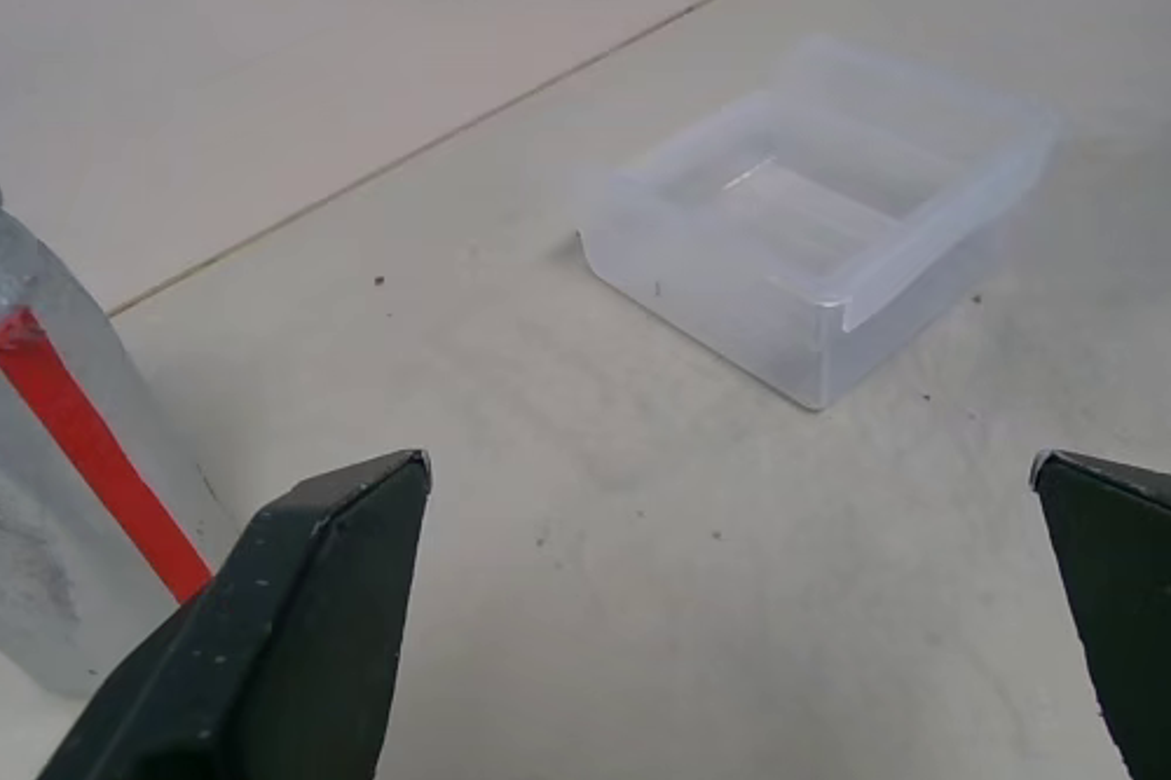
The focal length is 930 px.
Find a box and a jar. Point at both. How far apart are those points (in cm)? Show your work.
Box: pixel (823, 216), depth ≈ 28.9 cm
Jar: pixel (15, 450), depth ≈ 15.8 cm
Difference in the image plane ≈ 17.8 cm
Depth difference = 28.9 − 15.8 = 13.1 cm
Straight-line distance = √(difference in the image plane² + depth difference²) = √(17.8² + 13.1²) = 22.1 cm
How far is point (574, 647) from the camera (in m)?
0.20
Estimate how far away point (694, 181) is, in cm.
29.7
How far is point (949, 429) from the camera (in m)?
0.23
